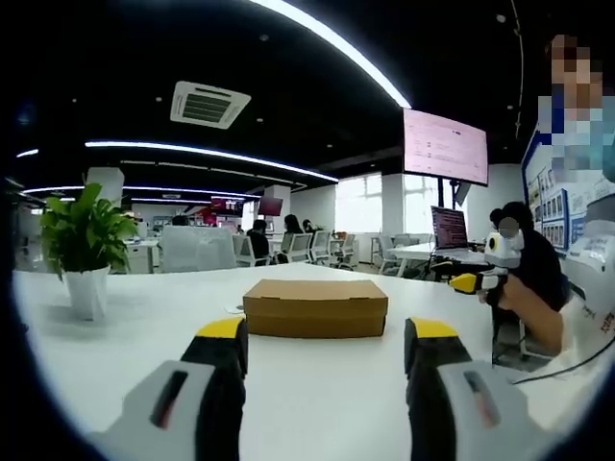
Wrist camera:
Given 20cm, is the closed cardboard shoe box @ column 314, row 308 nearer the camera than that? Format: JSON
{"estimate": false}
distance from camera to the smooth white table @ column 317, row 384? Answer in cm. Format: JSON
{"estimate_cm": 23.9}
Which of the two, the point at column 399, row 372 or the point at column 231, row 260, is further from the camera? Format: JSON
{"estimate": "point at column 231, row 260"}
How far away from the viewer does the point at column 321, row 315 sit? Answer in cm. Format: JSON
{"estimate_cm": 38.0}
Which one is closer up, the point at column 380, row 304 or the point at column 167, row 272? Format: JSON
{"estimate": "point at column 380, row 304"}
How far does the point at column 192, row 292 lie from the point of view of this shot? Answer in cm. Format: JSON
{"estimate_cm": 59.3}
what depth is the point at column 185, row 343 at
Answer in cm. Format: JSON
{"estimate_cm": 29.0}
